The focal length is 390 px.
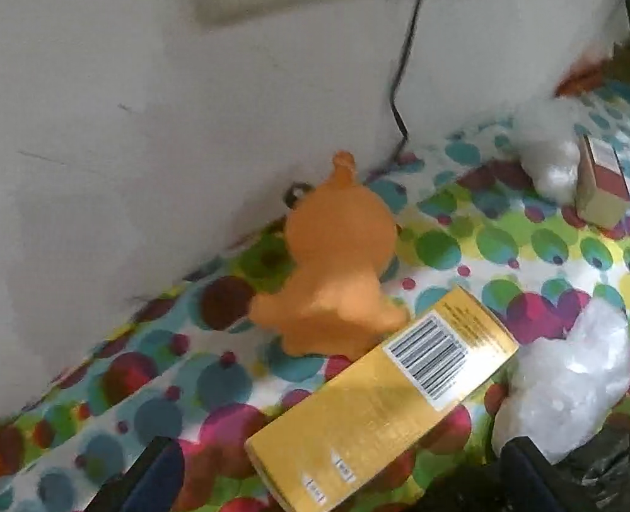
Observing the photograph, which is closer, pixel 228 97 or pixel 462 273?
pixel 228 97

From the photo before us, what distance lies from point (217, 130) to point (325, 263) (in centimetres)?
7.0

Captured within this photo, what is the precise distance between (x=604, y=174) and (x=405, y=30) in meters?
0.145

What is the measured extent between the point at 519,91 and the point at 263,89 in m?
0.216

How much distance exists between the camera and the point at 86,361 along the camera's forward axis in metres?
0.171

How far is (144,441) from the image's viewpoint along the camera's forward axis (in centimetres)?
14.5

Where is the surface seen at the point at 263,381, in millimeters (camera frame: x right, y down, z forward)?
(-22, 53, 159)

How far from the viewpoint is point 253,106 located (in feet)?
0.493

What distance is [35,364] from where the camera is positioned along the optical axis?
0.153 meters

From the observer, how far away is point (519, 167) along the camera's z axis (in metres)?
0.230

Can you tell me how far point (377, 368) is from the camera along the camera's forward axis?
0.108 m

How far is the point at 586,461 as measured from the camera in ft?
0.317

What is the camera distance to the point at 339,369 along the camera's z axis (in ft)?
0.523

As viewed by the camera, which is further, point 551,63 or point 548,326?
point 551,63

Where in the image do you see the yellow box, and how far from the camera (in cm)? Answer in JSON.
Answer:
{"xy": [381, 399], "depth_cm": 10.2}

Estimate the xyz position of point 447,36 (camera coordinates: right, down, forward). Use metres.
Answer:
(0.067, -0.123, 0.178)

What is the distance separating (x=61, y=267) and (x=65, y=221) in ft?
0.075
